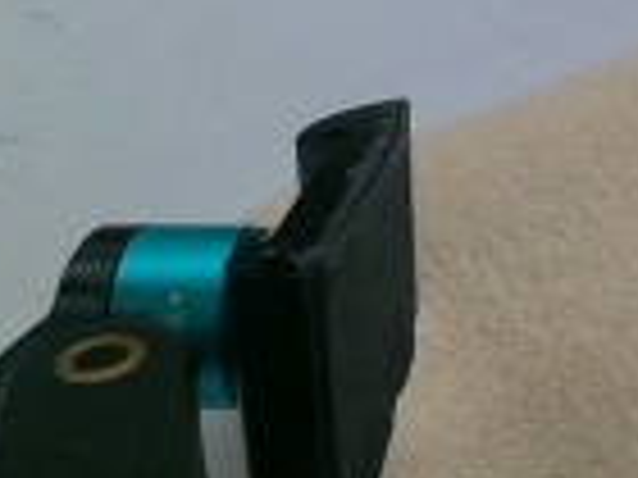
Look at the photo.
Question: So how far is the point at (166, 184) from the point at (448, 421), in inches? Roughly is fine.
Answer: They're about 3 inches apart.

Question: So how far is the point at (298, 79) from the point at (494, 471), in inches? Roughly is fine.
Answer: They're about 4 inches apart.

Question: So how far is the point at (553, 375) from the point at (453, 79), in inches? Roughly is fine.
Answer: They're about 3 inches apart.

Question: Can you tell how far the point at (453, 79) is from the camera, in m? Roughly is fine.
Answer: 0.21 metres, roughly.

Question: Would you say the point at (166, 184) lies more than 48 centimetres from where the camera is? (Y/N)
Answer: N

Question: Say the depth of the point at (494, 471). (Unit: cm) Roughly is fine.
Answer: 16 centimetres from the camera.

